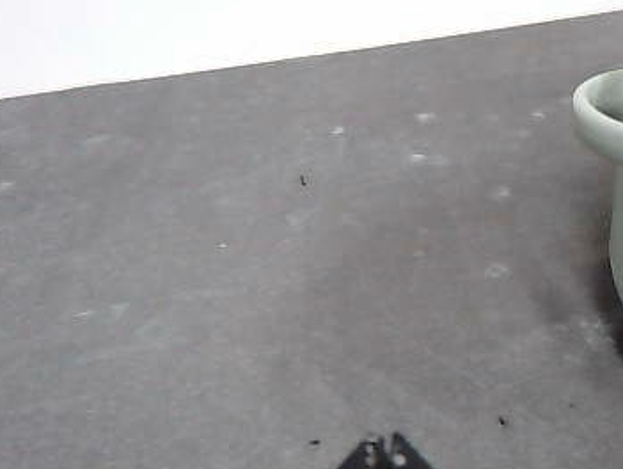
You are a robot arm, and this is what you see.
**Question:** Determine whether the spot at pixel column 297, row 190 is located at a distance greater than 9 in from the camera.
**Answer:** yes

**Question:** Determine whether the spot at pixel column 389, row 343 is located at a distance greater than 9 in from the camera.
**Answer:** yes

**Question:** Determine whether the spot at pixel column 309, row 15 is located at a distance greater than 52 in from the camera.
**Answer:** no

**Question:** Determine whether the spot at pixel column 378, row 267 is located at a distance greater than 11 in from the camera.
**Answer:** yes

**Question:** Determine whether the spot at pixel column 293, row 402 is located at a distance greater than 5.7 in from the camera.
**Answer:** yes

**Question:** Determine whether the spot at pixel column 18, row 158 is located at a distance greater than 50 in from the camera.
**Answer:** no

